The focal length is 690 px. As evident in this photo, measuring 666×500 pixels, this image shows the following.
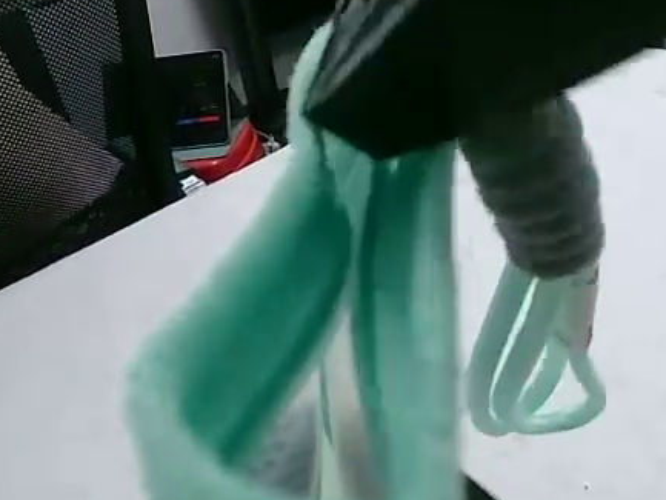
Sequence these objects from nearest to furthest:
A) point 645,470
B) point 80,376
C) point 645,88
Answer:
point 645,470, point 80,376, point 645,88

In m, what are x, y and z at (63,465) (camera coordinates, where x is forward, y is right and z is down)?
(0.328, -0.126, 0.101)

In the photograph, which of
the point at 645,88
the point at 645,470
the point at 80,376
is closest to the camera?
the point at 645,470

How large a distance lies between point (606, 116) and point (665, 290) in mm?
218

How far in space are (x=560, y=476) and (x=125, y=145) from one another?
1.878ft

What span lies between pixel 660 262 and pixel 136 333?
29.5cm

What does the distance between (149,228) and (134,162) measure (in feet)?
0.87

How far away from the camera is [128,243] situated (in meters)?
0.48

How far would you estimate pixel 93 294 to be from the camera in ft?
1.45

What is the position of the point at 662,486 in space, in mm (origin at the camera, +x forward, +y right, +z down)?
(258, 126, 91)

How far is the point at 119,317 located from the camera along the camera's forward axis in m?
0.42

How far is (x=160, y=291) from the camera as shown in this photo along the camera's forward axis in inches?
16.94

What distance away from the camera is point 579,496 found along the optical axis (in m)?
0.26

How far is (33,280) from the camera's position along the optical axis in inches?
18.22

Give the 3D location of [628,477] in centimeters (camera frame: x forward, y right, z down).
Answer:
(26.4, 11.6, 8.9)

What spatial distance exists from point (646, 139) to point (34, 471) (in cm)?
43.3

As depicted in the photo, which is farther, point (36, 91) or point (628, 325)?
point (36, 91)

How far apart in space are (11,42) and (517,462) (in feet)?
1.78

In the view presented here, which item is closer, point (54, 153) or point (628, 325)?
point (628, 325)

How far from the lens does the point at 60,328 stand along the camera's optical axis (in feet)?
1.37

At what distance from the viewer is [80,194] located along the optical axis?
712 mm

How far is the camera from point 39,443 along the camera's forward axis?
1.121ft
